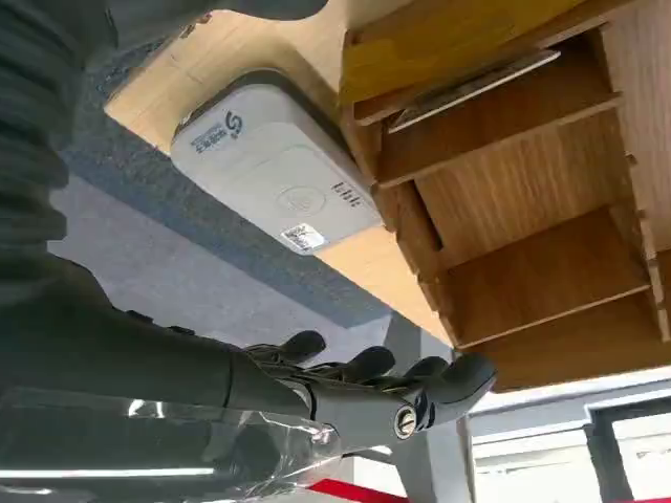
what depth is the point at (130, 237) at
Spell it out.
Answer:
One hundred sixty-seven centimetres.
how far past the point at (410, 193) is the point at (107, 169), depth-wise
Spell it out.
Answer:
One hundred sixteen centimetres.
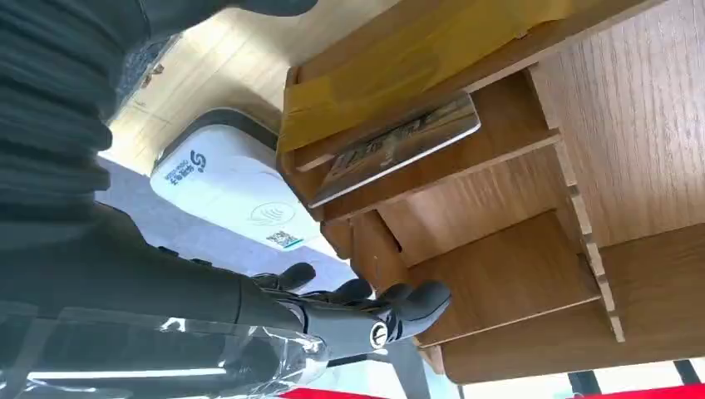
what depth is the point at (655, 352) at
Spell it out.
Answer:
Seventeen centimetres.
